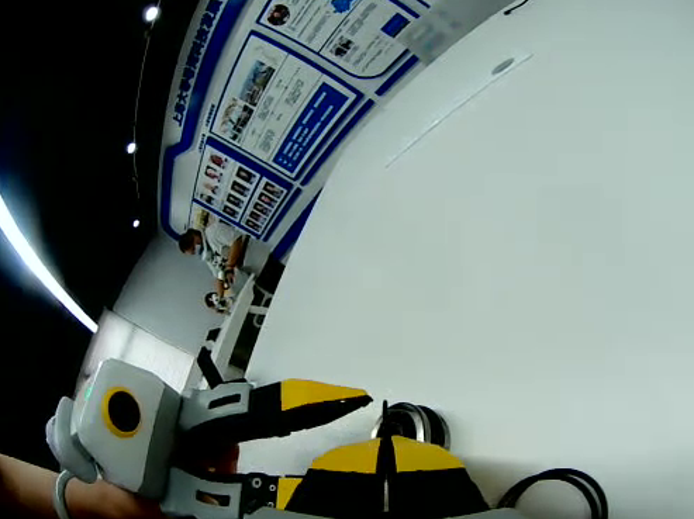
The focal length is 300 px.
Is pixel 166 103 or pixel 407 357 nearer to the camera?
pixel 407 357

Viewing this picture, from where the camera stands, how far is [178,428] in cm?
13.9

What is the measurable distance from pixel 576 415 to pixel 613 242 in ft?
0.260

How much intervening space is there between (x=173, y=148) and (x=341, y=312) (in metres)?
3.365

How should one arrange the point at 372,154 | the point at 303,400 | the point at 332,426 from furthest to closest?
the point at 372,154
the point at 332,426
the point at 303,400

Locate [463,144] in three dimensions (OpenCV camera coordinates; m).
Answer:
(0.119, -0.126, 0.283)

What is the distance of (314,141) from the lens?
2423mm

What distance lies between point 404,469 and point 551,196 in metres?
0.163

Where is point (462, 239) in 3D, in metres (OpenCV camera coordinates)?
(0.081, -0.015, 0.201)

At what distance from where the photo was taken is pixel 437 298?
19.1 cm

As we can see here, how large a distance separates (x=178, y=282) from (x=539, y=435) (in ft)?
15.417

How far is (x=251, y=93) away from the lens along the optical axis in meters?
2.125

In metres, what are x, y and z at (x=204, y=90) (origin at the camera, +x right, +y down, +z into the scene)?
(-1.306, -1.538, 2.147)

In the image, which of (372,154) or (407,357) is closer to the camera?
(407,357)

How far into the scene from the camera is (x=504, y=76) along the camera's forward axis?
0.948ft

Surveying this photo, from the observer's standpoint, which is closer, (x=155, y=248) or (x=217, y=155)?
(x=217, y=155)

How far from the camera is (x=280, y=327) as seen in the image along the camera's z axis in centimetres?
53.4

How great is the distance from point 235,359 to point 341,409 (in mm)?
2416

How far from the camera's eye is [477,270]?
0.556 ft

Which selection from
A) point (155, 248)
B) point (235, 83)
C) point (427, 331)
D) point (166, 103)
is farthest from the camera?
point (155, 248)

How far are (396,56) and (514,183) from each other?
204.7 cm

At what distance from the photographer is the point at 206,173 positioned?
296.5cm

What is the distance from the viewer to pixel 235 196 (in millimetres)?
3155
